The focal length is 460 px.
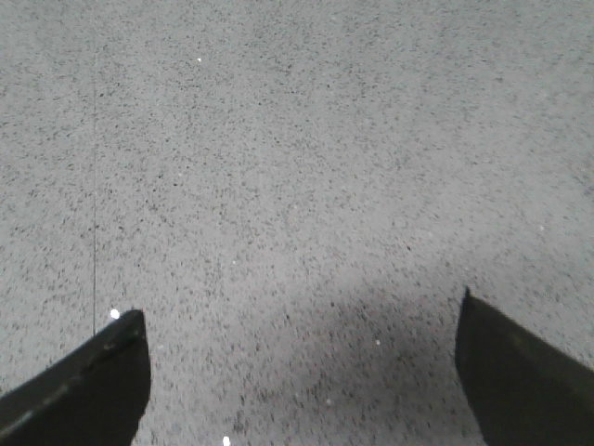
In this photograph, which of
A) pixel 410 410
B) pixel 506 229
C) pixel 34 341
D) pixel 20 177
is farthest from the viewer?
pixel 20 177

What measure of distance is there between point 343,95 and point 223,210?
144mm

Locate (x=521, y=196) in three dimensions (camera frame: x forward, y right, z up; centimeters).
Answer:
(33.8, 16.6, 1.2)

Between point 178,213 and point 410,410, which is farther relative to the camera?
point 178,213

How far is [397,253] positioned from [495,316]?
219 mm

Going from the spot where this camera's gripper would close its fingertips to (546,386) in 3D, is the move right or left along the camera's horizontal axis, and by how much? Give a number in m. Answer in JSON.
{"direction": "right", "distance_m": 0.040}

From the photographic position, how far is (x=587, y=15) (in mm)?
424

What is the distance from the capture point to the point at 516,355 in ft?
0.286

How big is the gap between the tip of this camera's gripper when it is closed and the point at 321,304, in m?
0.189

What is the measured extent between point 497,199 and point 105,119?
315 millimetres

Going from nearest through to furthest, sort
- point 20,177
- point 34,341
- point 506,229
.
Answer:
point 34,341 → point 506,229 → point 20,177

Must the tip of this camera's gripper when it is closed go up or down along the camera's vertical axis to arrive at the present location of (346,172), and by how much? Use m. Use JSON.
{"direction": "up", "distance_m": 0.063}

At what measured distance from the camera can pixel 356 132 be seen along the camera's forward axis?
0.368 meters

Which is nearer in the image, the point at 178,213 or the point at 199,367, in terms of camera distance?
the point at 199,367

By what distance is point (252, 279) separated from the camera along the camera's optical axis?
0.312m

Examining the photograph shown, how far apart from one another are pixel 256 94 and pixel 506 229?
22.3 centimetres

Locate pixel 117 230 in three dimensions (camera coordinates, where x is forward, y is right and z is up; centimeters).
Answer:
(33.1, -12.7, -1.3)

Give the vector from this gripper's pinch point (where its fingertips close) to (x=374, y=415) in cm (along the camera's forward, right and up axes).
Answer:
(15.5, 4.4, -8.8)

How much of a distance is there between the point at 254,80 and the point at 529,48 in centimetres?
24.3

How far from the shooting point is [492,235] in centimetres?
32.4

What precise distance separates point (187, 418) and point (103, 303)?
9.5cm

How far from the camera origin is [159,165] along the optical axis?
357 mm

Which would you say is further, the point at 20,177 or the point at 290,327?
the point at 20,177

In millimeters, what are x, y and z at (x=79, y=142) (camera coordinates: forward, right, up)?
(369, -172, 56)

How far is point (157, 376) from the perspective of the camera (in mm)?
284

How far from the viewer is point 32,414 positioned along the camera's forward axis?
7.1 centimetres

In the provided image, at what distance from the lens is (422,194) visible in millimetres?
340
